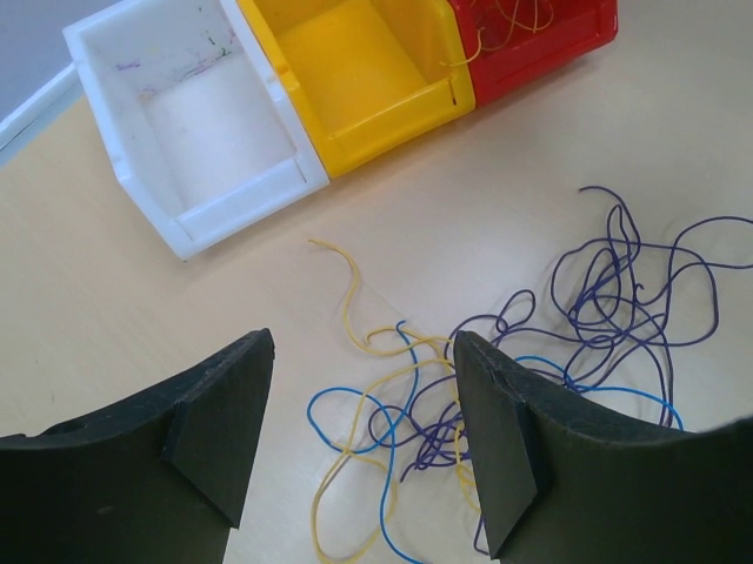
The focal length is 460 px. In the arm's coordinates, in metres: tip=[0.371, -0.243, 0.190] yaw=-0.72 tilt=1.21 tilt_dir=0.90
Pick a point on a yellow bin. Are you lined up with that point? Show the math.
Yellow bin: at (372, 71)
Spot straight below the gripper: (403, 392)
Offset right in the image ≈ -0.019 m
Offset up in the image ≈ 0.260 m
Image right, in the arm's axes = (cos(yaw), sin(yaw)) = (cos(-0.72), sin(-0.72)) = (0.752, -0.659)
Image up, in the arm's axes = (-sin(yaw), cos(yaw)) = (0.659, 0.752)
Move = offset right × image right + offset up × image up = -0.019 × (0.752, -0.659) + 0.260 × (0.659, 0.752) = (0.157, 0.208) m
Goal = tip + move = (0.371, -0.243) + (0.157, 0.208) = (0.528, -0.035) m
Length of the move = √(0.157² + 0.208²) = 0.261 m
Lined up (within 0.02 m)? 0.261 ≥ 0.02, so no
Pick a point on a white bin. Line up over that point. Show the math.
White bin: at (207, 143)
Spot straight below the gripper: (403, 392)
Offset right in the image ≈ -0.156 m
Offset up in the image ≈ 0.202 m
Image right, in the arm's axes = (cos(yaw), sin(yaw)) = (cos(-0.72), sin(-0.72)) = (0.752, -0.659)
Image up, in the arm's axes = (-sin(yaw), cos(yaw)) = (0.659, 0.752)
Move = offset right × image right + offset up × image up = -0.156 × (0.752, -0.659) + 0.202 × (0.659, 0.752) = (0.016, 0.255) m
Goal = tip + move = (0.371, -0.243) + (0.016, 0.255) = (0.387, 0.012) m
Length of the move = √(0.016² + 0.255²) = 0.256 m
Lined up before moving (within 0.02 m)? 0.256 ≥ 0.02, so no
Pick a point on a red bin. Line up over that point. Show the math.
Red bin: at (515, 40)
Spot straight below the gripper: (403, 392)
Offset right in the image ≈ 0.089 m
Offset up in the image ≈ 0.241 m
Image right, in the arm's axes = (cos(yaw), sin(yaw)) = (cos(-0.72), sin(-0.72)) = (0.752, -0.659)
Image up, in the arm's axes = (-sin(yaw), cos(yaw)) = (0.659, 0.752)
Move = offset right × image right + offset up × image up = 0.089 × (0.752, -0.659) + 0.241 × (0.659, 0.752) = (0.226, 0.123) m
Goal = tip + move = (0.371, -0.243) + (0.226, 0.123) = (0.597, -0.120) m
Length of the move = √(0.226² + 0.123²) = 0.257 m
Lined up before moving (within 0.02 m)? 0.257 ≥ 0.02, so no
